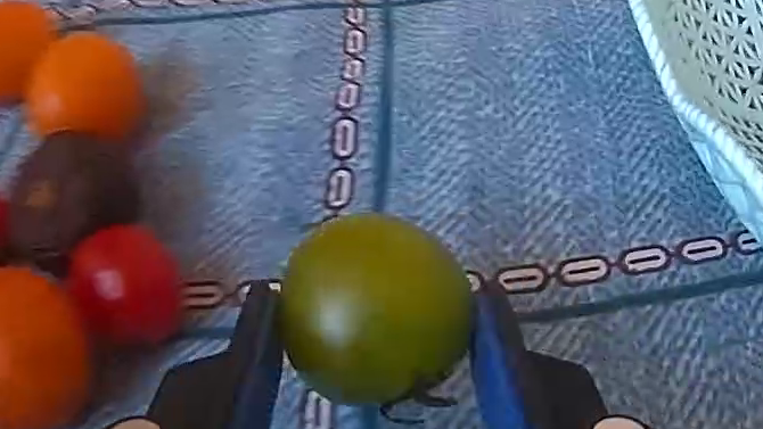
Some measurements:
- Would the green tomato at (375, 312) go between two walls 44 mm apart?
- Yes.
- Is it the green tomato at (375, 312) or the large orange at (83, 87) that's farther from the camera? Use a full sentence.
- When the green tomato at (375, 312) and the large orange at (83, 87) are compared by camera distance, the farther is the large orange.
